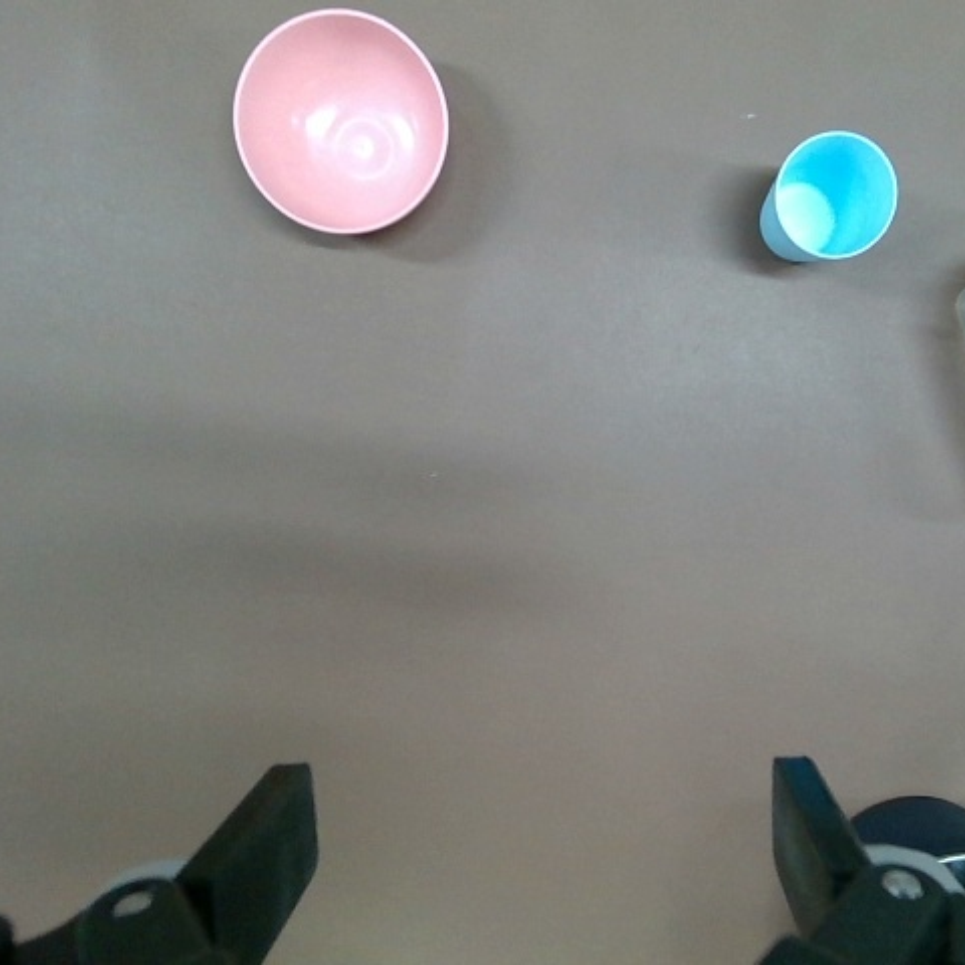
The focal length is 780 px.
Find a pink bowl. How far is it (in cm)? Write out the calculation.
Pixel: (340, 121)
Edge pixels: (234, 121), (447, 121)
Span in pixels = 447 - 234 = 213 px
True span ≈ 13.4 cm
Depth = focal length × true span / span in pixels = 780 × 13.4 / 213 = 49.1 cm
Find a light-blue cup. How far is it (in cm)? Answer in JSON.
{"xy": [831, 200], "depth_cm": 54.3}
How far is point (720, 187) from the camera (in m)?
0.548
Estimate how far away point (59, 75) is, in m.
0.523
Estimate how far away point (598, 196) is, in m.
0.546
